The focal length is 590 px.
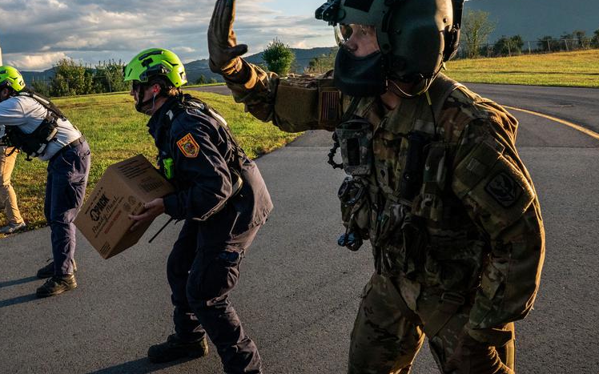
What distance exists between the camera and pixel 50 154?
222 inches

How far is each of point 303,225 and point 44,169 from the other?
6.64 metres

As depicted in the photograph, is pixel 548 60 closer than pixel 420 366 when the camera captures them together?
No

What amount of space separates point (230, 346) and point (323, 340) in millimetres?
776

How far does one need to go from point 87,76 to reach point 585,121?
152ft

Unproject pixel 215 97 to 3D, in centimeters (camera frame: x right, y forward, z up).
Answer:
(-391, 2761, 419)

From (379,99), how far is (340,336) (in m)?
2.25

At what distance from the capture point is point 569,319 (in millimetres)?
4188

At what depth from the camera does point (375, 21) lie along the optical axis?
2206mm

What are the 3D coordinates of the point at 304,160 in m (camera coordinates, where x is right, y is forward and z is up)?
(0.09, 10.70, 0.48)

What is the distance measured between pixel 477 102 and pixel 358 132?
1.60ft

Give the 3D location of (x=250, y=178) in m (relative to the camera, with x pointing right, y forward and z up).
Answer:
(-0.31, 3.78, 0.06)

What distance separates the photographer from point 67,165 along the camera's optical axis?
5619 mm

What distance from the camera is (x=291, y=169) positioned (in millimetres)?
9981

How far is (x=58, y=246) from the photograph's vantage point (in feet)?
17.8

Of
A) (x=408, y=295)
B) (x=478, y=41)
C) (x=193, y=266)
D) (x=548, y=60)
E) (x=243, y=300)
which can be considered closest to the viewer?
(x=408, y=295)

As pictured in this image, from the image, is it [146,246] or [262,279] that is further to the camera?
[146,246]

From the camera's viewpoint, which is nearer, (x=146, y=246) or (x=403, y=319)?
(x=403, y=319)

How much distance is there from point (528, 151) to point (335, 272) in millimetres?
6253

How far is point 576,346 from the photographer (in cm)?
383

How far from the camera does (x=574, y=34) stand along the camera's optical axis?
79.9m

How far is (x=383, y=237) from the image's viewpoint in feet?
7.64

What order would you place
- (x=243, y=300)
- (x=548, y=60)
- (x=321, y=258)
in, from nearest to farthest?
(x=243, y=300)
(x=321, y=258)
(x=548, y=60)
